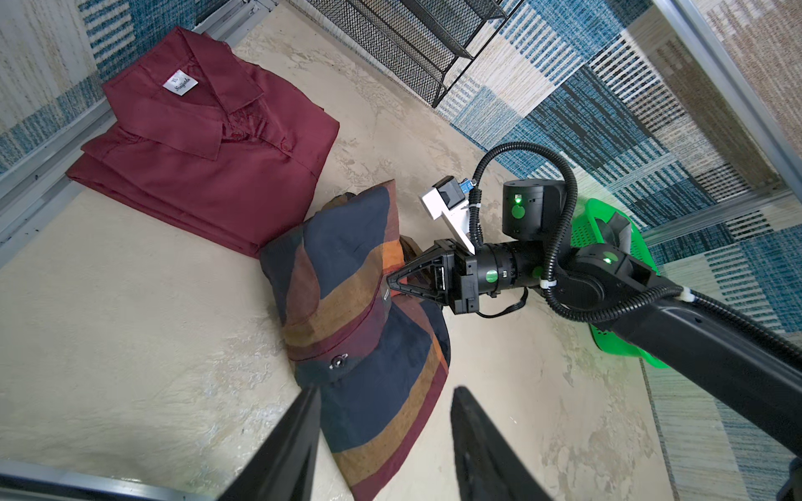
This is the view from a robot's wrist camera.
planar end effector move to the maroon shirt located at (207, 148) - Left by 0.208 m, up by 0.031 m.
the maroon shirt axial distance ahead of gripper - 0.291 m.
